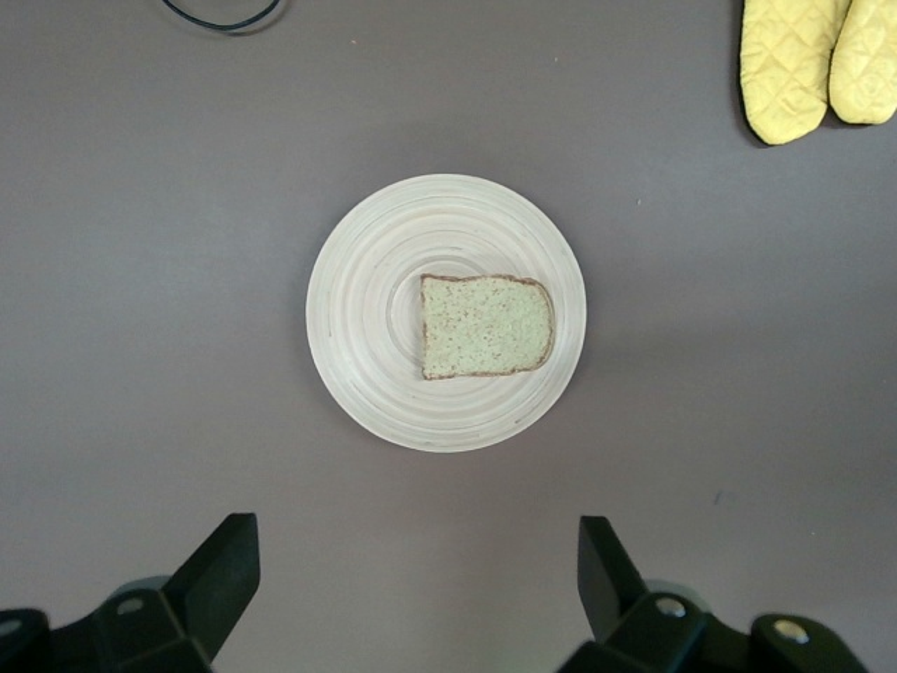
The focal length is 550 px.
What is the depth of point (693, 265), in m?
0.63
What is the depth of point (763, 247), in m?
0.63
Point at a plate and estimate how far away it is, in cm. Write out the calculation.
Location: (443, 225)
Edge pixels: (306, 314), (585, 314)
Size in the image = 585 - 306 = 279 px
Actual size ≈ 30.4 cm
Depth = focal length · actual size / size in the image = 550 · 30.4 / 279 = 59.9 cm
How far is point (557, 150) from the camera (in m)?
0.61
